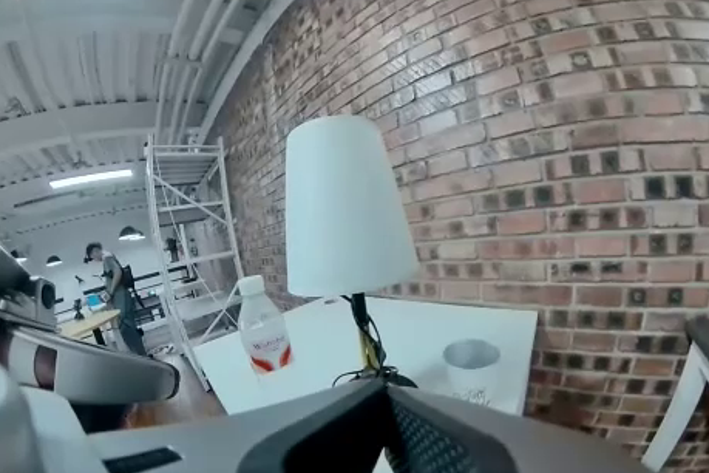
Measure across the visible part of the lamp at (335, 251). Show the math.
Real span: about 13.0 cm
Endpoints: (288, 251), (414, 251)
Apparent span = 414 - 288 = 126 px
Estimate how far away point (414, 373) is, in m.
0.40
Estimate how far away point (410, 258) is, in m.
0.24
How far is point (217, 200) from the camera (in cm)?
200.9
